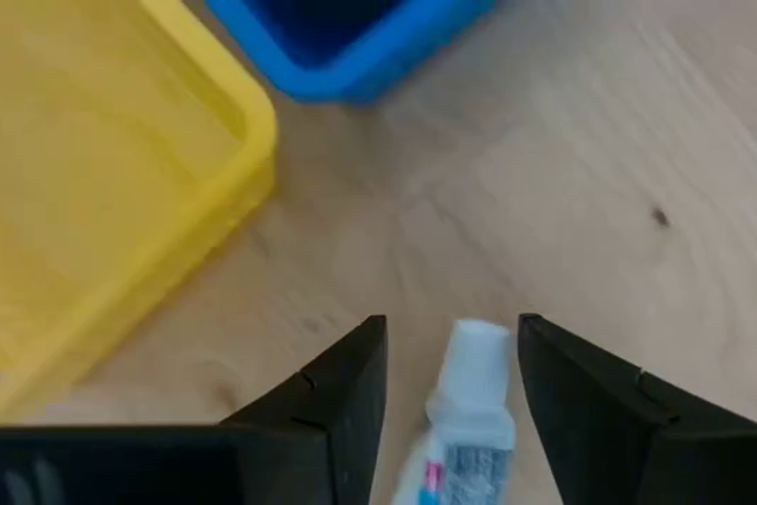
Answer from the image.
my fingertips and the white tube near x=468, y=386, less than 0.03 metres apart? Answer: yes
